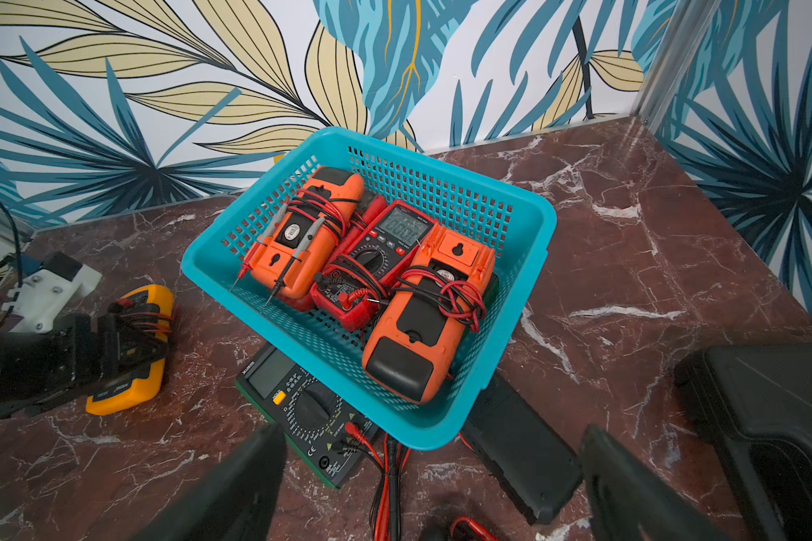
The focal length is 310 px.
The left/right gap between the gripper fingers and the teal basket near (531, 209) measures 4.4 inches right.
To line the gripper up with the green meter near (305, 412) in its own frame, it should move 5.1 inches left and 7.2 inches down.
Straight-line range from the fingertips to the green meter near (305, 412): 10.8 inches.
